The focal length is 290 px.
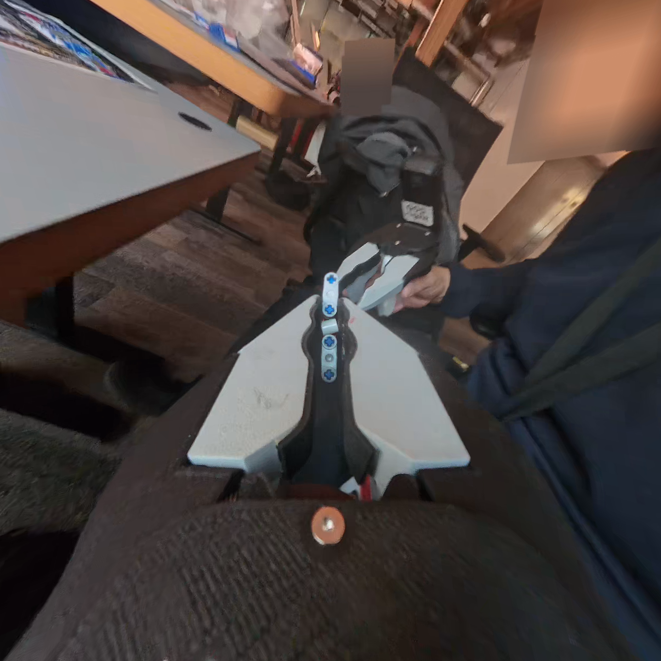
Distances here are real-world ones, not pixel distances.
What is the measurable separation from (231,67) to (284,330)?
16.08 inches

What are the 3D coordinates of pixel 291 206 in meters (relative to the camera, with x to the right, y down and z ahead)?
(-0.304, -0.986, 2.257)

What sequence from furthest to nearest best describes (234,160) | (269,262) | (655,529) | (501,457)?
(269,262) → (234,160) → (655,529) → (501,457)

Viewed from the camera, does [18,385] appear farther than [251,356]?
Yes

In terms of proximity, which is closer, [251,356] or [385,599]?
[385,599]

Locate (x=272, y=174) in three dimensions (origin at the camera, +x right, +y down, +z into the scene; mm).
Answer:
(-466, -1251, 2274)

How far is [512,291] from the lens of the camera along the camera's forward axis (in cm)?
39.4

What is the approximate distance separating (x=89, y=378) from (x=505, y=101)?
21.783ft

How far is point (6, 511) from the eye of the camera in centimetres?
51.5

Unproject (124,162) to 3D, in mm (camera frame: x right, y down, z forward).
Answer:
(-130, -106, 178)

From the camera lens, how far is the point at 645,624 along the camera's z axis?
14.2cm

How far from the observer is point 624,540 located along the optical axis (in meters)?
0.16

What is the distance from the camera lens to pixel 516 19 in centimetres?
424.3

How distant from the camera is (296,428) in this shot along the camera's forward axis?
0.233ft

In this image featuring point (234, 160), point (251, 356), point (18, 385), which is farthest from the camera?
point (18, 385)

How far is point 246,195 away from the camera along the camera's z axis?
2.01m

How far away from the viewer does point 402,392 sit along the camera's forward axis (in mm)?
81

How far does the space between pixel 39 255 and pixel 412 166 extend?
0.30 meters

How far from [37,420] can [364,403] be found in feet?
2.73

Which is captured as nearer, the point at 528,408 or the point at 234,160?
the point at 528,408

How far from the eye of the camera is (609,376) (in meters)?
0.19

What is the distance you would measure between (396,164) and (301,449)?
3.006 ft

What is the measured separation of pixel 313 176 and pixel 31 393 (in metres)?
2.87
